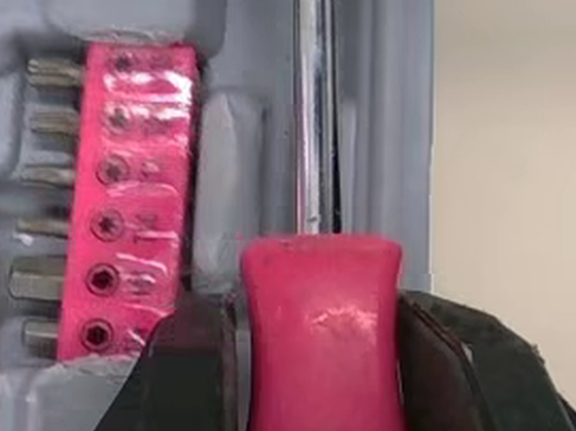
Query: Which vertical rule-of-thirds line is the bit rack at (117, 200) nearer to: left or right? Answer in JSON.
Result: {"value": "left"}
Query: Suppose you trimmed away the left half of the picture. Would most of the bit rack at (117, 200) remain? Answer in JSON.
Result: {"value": "no"}
